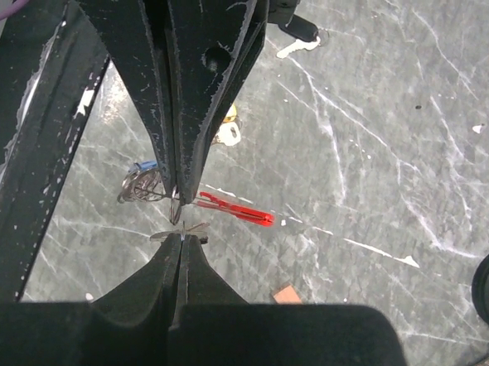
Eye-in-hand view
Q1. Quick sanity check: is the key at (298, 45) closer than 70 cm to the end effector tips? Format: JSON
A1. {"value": true}

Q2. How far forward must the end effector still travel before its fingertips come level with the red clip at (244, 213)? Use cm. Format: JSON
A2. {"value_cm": 17.5}

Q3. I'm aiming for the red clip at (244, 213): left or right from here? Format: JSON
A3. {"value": "right"}

